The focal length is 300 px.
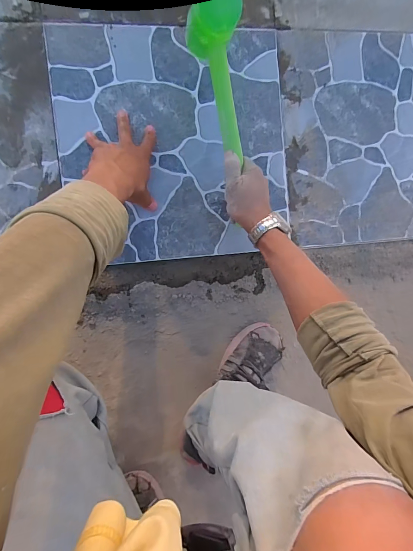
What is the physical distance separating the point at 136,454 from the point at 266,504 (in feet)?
1.393

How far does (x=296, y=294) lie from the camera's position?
403 mm

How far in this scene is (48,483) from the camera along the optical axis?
0.352 meters

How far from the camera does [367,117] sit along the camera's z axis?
0.592 m

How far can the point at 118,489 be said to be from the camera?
0.409 meters

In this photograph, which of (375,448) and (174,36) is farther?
(174,36)

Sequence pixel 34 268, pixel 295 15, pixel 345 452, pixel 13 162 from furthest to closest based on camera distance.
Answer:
pixel 295 15 → pixel 13 162 → pixel 345 452 → pixel 34 268

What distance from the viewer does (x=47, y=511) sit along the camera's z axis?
33.4 cm

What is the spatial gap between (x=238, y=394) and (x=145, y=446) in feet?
0.947

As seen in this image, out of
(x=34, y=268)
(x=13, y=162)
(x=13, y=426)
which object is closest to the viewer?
(x=13, y=426)

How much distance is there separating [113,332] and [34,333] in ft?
1.342

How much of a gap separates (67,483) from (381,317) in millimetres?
639

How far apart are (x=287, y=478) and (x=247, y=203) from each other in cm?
33.6

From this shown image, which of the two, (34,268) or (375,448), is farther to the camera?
(375,448)

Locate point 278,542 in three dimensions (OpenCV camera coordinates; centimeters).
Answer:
(5.3, 19.6, 22.3)

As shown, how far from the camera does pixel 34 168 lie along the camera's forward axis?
511 millimetres

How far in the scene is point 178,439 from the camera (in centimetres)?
60.1

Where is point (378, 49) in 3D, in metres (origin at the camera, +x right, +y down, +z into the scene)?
(0.332, -0.436, 0.585)

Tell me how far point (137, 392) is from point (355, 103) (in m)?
0.702

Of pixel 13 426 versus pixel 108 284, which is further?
pixel 108 284

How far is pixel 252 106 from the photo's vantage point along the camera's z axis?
0.559 meters

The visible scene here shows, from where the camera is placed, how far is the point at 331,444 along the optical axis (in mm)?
258

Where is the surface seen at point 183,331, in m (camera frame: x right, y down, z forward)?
(-0.045, 0.109, 0.595)
